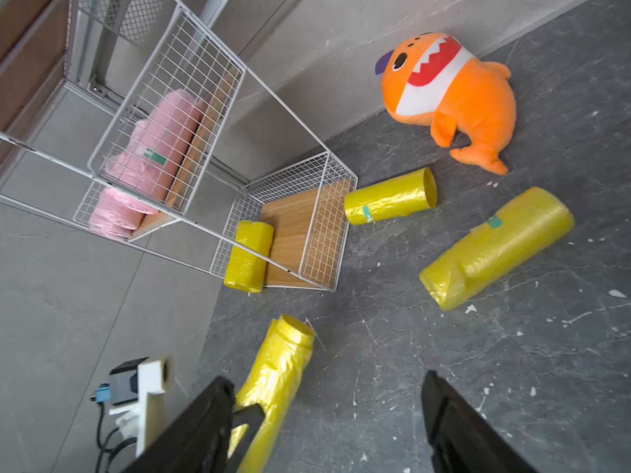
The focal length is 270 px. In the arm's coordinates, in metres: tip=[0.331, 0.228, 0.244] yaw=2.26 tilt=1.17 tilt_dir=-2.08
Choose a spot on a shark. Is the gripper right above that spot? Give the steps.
Shark: at (475, 103)
Going straight down, the gripper lands at: (499, 409)
Offset right in the image ≈ 0.073 m (measured in the arm's xy plane; from this camera angle, the point appears left of the landing spot)
Offset up in the image ≈ 0.287 m
Image right, in the arm's axes = (cos(yaw), sin(yaw)) = (cos(2.26), sin(2.26)) = (-0.636, 0.772)
Image up, in the arm's axes = (-sin(yaw), cos(yaw)) = (-0.772, -0.636)
Move = offset right × image right + offset up × image up = 0.073 × (-0.636, 0.772) + 0.287 × (-0.772, -0.636) = (-0.268, -0.126) m
Target = tip + move = (0.331, 0.228) + (-0.268, -0.126) = (0.063, 0.102) m
Distance to move = √((-0.268)² + (-0.126)²) = 0.296 m
Lined up (within 0.02 m)? 0.296 ≥ 0.02, so no
